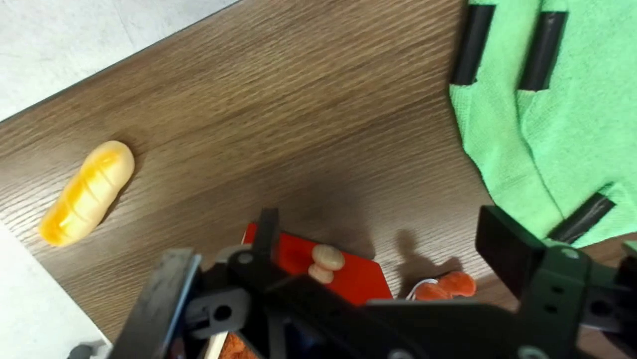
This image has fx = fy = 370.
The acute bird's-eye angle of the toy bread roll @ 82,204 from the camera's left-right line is 47°.
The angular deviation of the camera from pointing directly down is 23°.
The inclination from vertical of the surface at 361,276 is 0°.
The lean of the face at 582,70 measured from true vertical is 88°.
